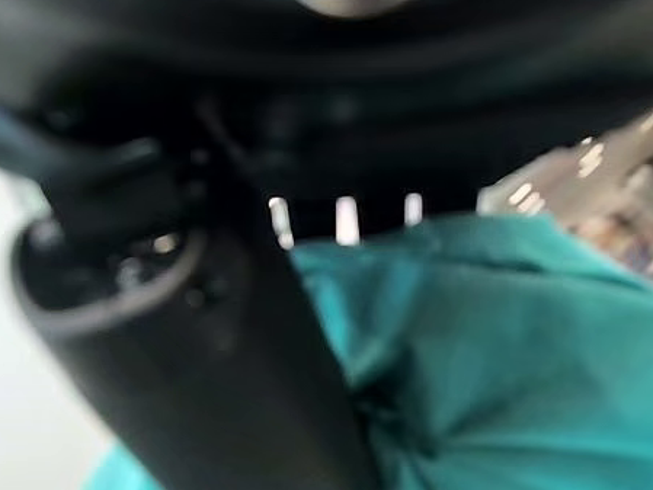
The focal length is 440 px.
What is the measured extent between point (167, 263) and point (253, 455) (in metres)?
0.03

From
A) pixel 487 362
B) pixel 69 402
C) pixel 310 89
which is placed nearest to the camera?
pixel 310 89

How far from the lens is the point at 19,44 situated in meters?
0.06

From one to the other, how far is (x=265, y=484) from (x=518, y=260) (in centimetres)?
6.5

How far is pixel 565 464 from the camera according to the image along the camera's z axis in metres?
0.07

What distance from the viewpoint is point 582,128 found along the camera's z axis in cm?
6.2

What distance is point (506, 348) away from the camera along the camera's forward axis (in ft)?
0.26

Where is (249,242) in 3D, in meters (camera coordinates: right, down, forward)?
(-0.011, 0.000, 0.062)

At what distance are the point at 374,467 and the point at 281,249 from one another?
0.04 m

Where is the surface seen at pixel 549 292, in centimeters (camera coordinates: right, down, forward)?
(4.5, 1.0, 8.4)

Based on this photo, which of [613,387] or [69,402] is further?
[69,402]

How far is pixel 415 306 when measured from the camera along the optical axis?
0.277 ft

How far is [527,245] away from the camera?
0.300 feet

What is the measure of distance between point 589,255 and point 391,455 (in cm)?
6.0

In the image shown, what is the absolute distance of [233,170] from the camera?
66mm

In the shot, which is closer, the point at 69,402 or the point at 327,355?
the point at 327,355

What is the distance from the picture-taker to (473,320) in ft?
0.27

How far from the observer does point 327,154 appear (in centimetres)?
6.4

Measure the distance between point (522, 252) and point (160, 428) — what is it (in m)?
0.07

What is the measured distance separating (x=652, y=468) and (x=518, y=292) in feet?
0.12

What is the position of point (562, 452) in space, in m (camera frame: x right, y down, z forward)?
(0.041, 0.037, 0.072)

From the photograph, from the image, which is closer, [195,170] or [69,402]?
[195,170]

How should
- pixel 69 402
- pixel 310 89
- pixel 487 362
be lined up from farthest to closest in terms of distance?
pixel 69 402, pixel 487 362, pixel 310 89
